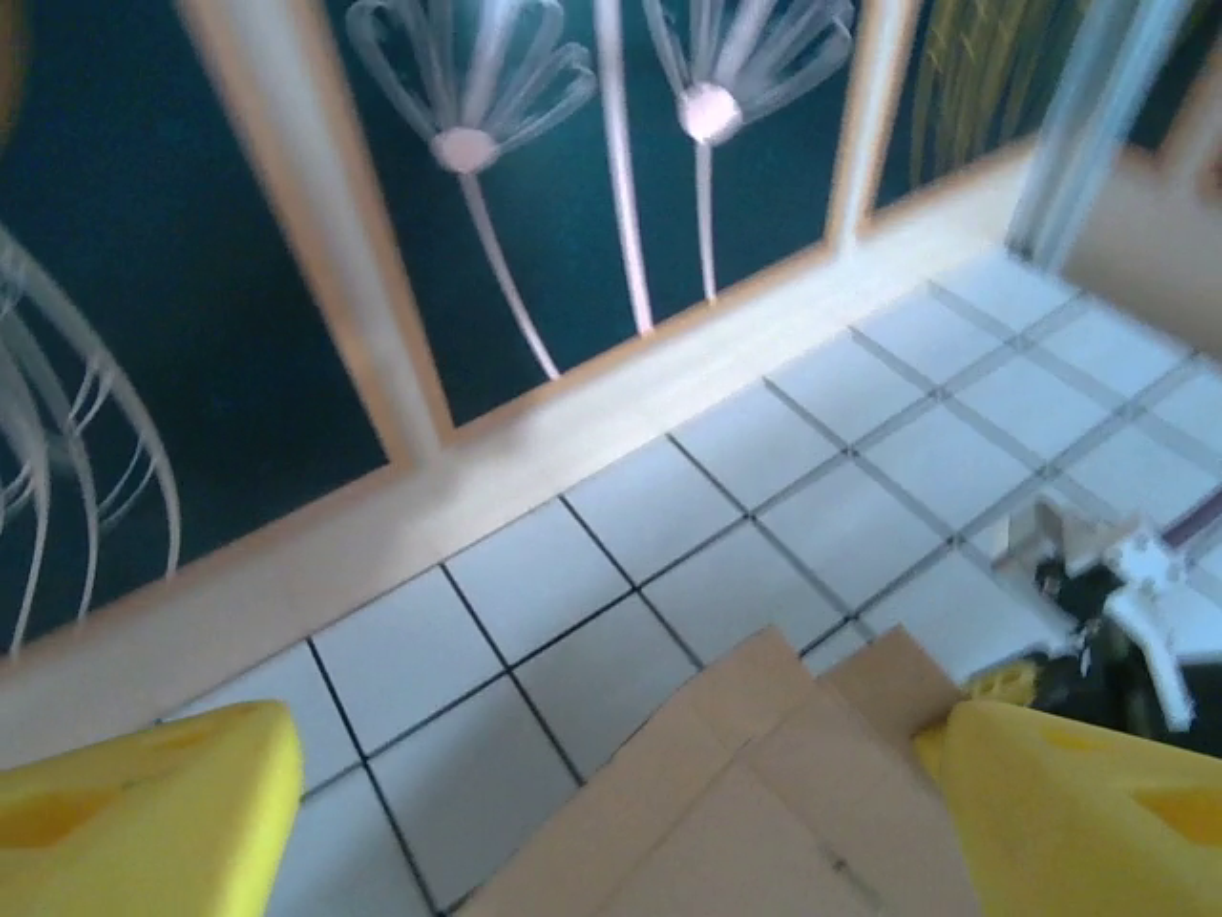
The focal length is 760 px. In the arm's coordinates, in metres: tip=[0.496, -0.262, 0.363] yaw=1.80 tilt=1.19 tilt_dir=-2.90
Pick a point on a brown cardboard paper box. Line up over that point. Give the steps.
Brown cardboard paper box: at (770, 793)
Spot straight below the gripper: below the image
Error right in the image ≈ 0.064 m
Error up in the image ≈ 0.082 m
Image right, in the arm's axes = (cos(yaw), sin(yaw)) = (cos(1.80), sin(1.80)) = (-0.227, 0.974)
Image up, in the arm's axes = (-sin(yaw), cos(yaw)) = (-0.974, -0.227)
Move = error right · image right + error up · image up = 0.064 · (-0.227, 0.974) + 0.082 · (-0.974, -0.227) = (-0.094, 0.044) m
Goal = tip + move = (0.496, -0.262) + (-0.094, 0.044) = (0.402, -0.218) m
Distance to move = √((-0.094)² + 0.044²) = 0.104 m
Lined up before the move (within 0.02 m)? 0.104 ≥ 0.02, so no
